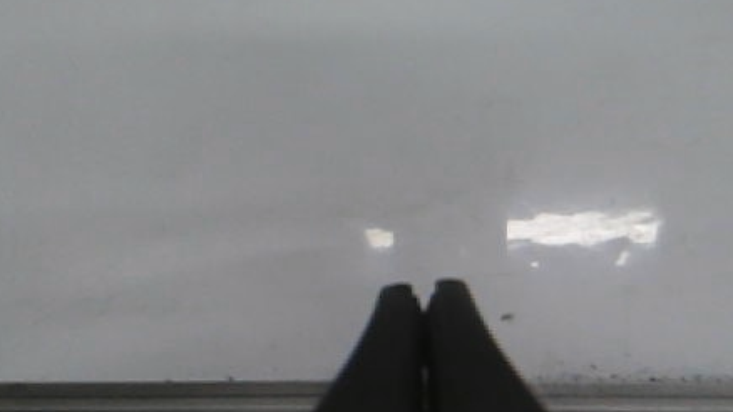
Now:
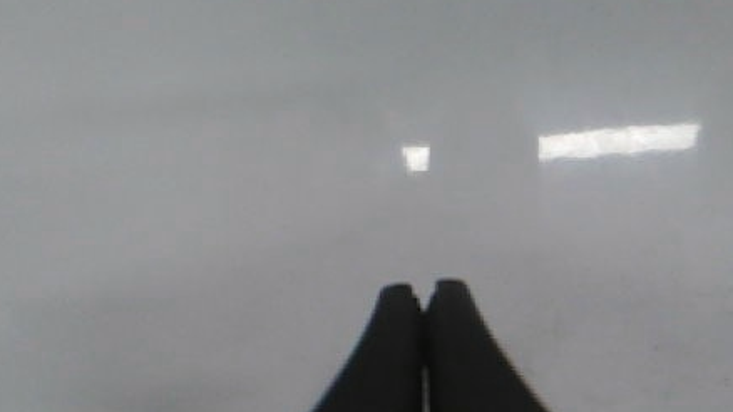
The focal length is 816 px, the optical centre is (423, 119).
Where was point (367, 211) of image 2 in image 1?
[321, 46]
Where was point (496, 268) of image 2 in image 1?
[452, 112]
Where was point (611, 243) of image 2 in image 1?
[573, 91]
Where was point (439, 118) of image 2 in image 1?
out of view
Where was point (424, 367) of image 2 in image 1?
on the gripper
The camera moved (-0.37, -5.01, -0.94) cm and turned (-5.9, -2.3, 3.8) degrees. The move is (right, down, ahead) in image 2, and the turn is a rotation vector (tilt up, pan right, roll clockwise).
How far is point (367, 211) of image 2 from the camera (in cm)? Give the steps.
Match in image 1: (321, 46)
Lens distortion: small
With the camera's turn undone = (321, 46) rotated by (5.9, 2.3, -3.8) degrees = (345, -33)
Disparity in y = -33 - 211 = -244 px
Pixels from centre = -33 - 119 = -152 px
Depth = (focal length * move down - pixels from centre * move ahead) / disparity = (816 * (-5.01) - (-152) * (-0.94)) / (-244) = (-4088.16 - 142.88) / (-244) = -4231.04 / (-244) = 17.3 cm
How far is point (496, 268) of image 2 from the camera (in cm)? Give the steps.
Match in image 1: (452, 112)
Lens distortion: small
With the camera's turn undone = (452, 112) rotated by (5.9, 2.3, -3.8) degrees = (482, 25)
Disparity in y = 25 - 268 = -243 px
Pixels from centre = 25 - 119 = -94 px
Depth = (focal length * move down - pixels from centre * move ahead) / disparity = (816 * (-5.01) - (-94) * (-0.94)) / (-243) = (-4088.16 - 88.36) / (-243) = -4176.52 / (-243) = 17.2 cm
